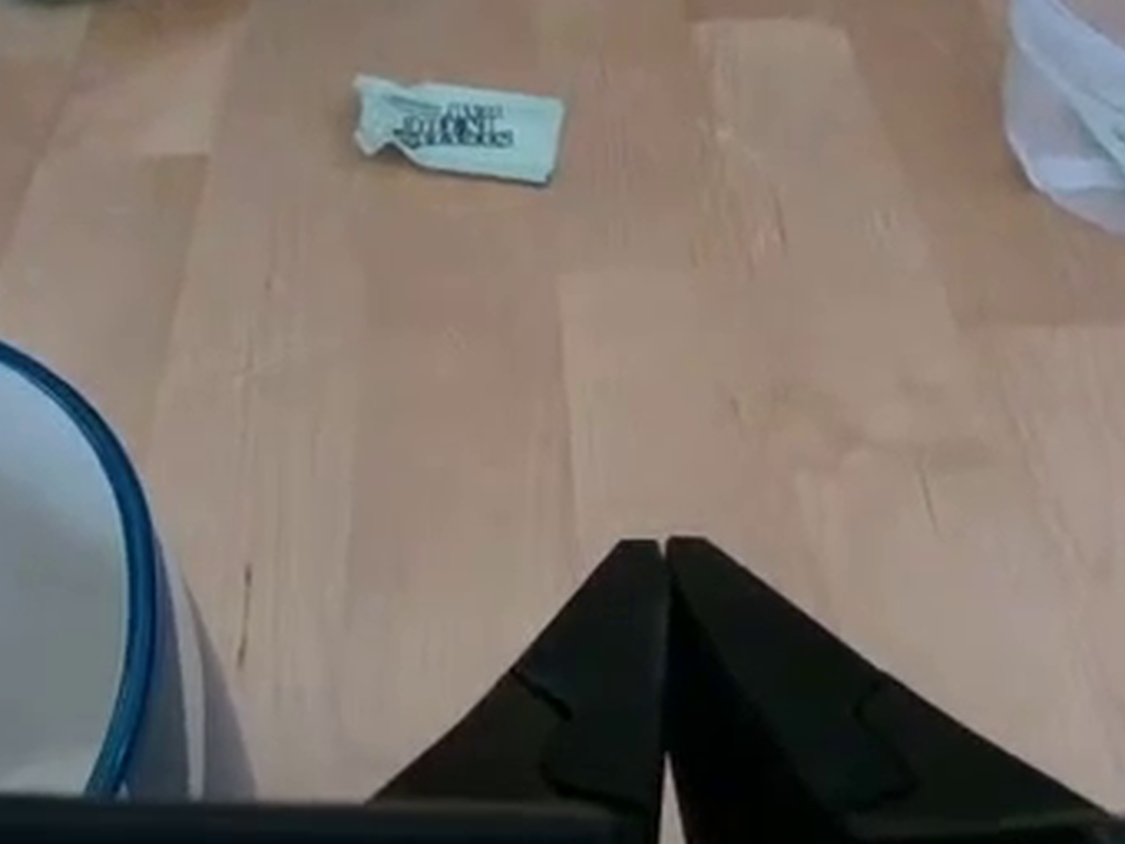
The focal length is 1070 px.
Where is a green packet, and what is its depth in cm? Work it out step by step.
Location: (468, 130)
Endpoints: (360, 115), (557, 143)
Size in pixels = sqrt((557 - 360)^2 + (143 - 115)^2) = 199 px
Actual size: about 5.5 cm
Depth = focal length * actual size / size in pixels = 1070 * 5.5 / 199 = 29.6 cm
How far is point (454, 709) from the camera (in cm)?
19.5
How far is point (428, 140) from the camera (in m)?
0.293
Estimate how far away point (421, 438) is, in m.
0.233
